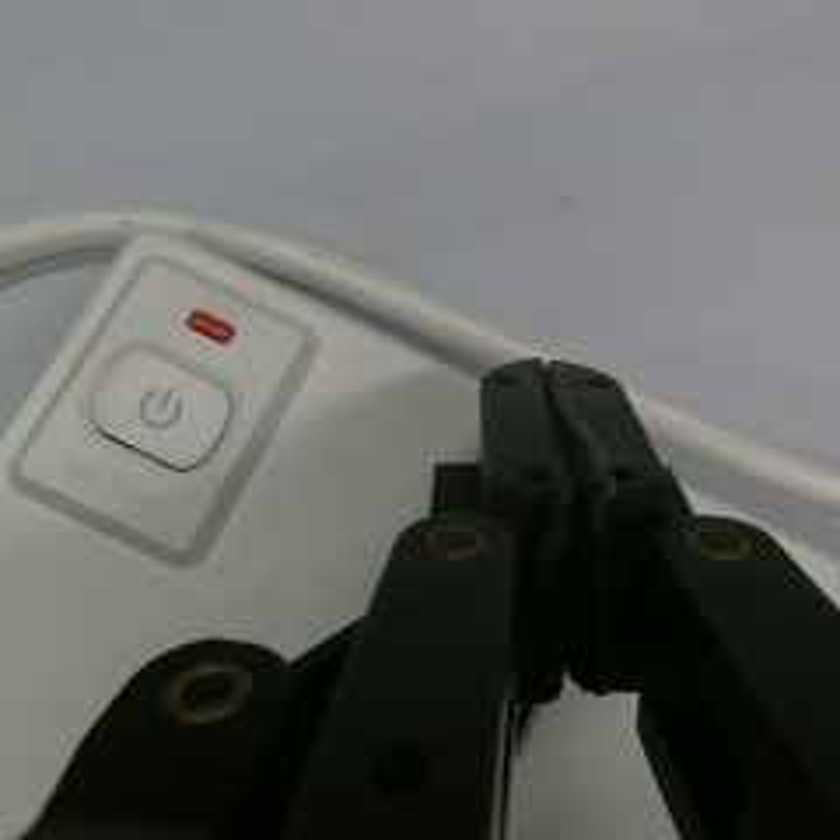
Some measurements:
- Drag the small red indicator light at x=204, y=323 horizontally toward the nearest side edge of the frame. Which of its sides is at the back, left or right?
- Right.
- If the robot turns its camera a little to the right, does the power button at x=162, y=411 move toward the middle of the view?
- No.
